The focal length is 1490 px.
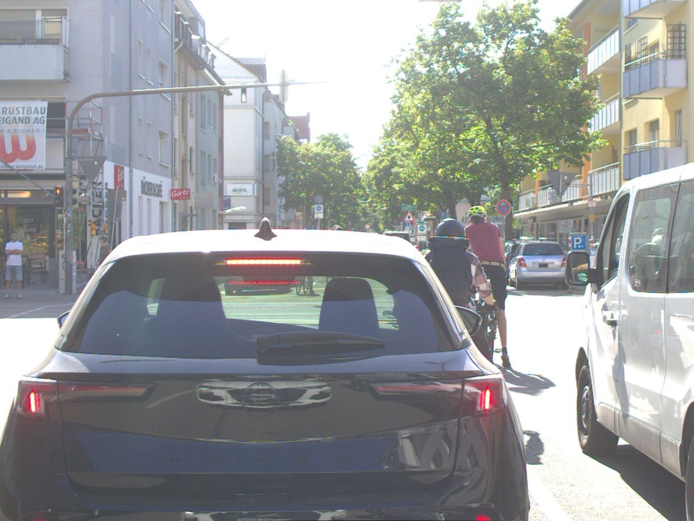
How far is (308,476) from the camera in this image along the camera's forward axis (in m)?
4.60

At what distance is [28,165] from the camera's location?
4457 centimetres

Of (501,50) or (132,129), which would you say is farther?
(501,50)

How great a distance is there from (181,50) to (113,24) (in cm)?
1504

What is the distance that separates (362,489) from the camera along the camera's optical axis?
15.0 feet

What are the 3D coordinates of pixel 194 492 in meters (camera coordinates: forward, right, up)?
(4.58, -0.47, -0.71)

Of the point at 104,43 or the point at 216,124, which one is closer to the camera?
the point at 104,43

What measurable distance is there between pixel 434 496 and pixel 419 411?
1.02ft

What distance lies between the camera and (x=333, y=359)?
15.3ft

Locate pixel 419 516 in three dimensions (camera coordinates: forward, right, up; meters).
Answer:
(4.50, 0.22, -0.77)

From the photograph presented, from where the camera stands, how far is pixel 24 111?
4458 cm

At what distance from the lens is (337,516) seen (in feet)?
14.7

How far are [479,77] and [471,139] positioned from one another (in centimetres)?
357

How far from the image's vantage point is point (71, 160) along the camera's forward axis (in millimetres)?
45765

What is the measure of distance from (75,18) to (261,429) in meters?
44.8

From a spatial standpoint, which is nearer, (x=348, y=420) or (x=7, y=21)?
(x=348, y=420)

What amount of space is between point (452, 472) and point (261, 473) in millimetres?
589

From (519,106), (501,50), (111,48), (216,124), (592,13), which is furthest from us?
(216,124)

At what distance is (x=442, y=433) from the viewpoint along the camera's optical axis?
14.9ft

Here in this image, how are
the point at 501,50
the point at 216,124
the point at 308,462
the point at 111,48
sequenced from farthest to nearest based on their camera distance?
the point at 216,124 → the point at 501,50 → the point at 111,48 → the point at 308,462

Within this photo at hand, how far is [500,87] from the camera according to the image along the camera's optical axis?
53.2 metres

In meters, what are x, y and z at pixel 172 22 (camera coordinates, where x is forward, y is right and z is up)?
(59.22, -6.92, 9.41)

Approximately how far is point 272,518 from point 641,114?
55.0 meters
